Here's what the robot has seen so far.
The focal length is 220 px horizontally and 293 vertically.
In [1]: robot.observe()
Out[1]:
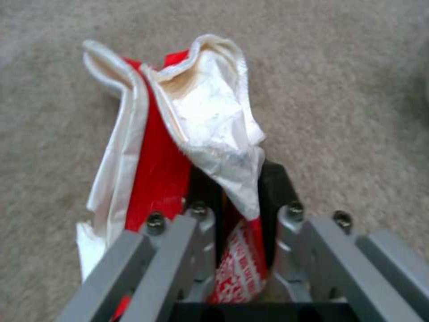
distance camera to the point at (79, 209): 14.3 cm
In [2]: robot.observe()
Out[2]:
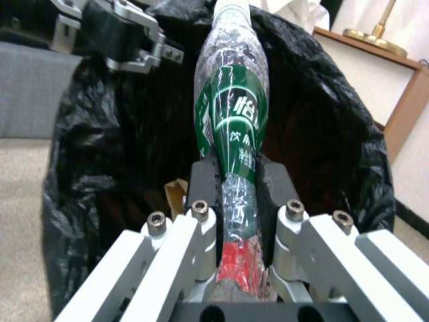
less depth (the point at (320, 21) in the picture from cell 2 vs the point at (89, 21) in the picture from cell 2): the point at (89, 21) in the picture from cell 2
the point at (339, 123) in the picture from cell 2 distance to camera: 20.5 cm
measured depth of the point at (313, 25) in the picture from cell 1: 19.1 cm
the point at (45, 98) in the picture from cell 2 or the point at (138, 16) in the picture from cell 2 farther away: the point at (45, 98) in the picture from cell 2
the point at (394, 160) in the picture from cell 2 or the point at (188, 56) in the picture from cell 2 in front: the point at (188, 56) in the picture from cell 2
